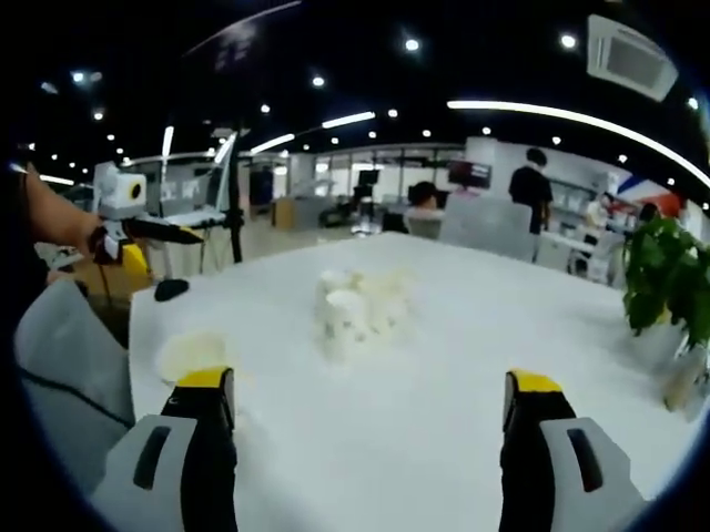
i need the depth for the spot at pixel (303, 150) 502 cm
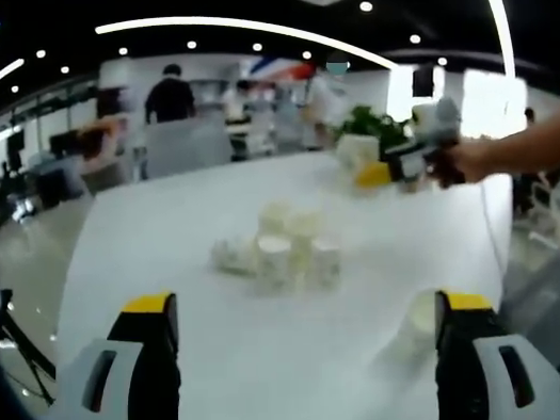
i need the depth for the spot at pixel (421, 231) 51 cm
